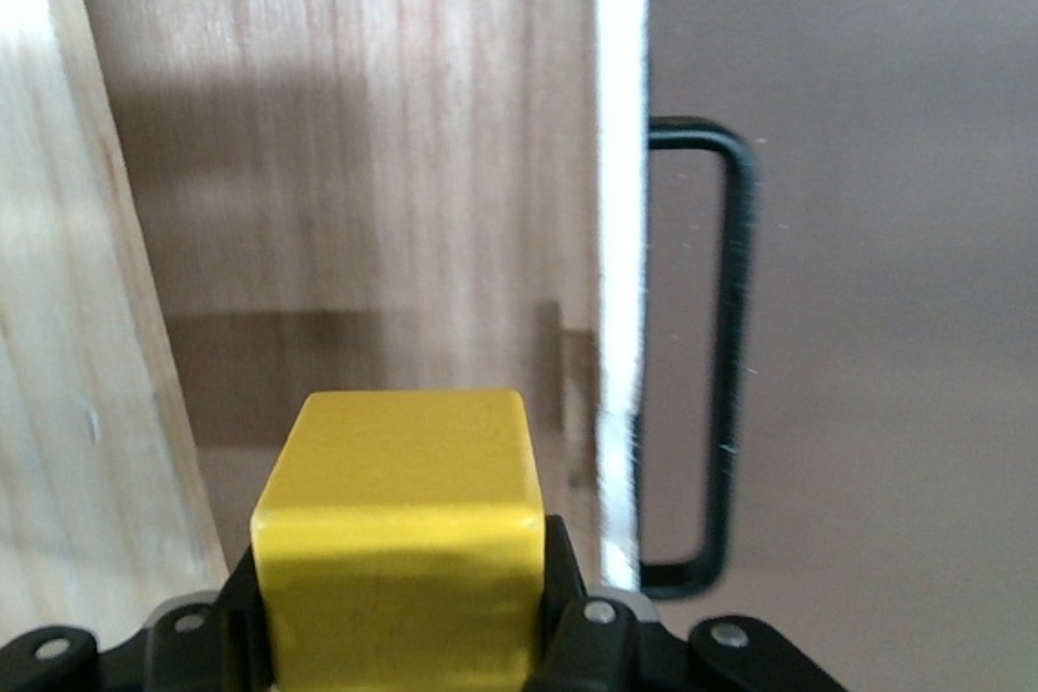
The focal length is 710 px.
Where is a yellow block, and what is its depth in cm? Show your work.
Pixel: (401, 512)
Opposite edges: (255, 558), (541, 558)
Size in pixels = 541 - 255 = 286 px
Real size ≈ 4.9 cm
Depth = focal length × real size / size in pixels = 710 × 4.9 / 286 = 12.2 cm
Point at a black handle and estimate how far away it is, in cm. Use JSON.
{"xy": [671, 133], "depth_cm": 17.5}
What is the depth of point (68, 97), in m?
0.146
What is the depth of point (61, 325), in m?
0.167
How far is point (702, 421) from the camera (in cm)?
39.4
